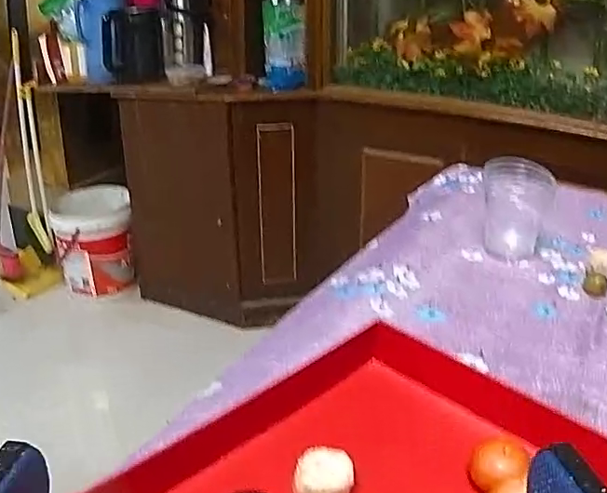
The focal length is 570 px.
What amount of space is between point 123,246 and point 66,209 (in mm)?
274

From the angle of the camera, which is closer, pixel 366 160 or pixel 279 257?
pixel 366 160

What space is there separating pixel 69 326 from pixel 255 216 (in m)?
0.740

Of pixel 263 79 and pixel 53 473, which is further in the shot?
pixel 263 79

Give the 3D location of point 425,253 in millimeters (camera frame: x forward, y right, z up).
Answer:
(553, 120, -6)

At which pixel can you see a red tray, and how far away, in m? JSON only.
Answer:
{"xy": [199, 473], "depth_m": 0.285}

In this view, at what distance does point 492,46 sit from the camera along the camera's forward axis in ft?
4.342

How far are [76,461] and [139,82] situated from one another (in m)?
1.087

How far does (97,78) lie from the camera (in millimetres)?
1674

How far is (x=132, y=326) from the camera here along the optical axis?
179.4 cm

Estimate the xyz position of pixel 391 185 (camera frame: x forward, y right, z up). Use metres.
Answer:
(1.539, 0.239, 0.166)

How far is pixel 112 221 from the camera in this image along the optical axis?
1827 millimetres

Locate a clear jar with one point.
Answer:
(518, 207)

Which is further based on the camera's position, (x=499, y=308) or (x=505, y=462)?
(x=499, y=308)

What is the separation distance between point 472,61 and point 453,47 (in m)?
0.060

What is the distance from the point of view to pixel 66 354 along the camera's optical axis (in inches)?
64.92

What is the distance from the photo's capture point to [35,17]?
5.796ft

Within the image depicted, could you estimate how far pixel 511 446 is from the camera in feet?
0.916

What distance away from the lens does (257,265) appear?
1.722 metres
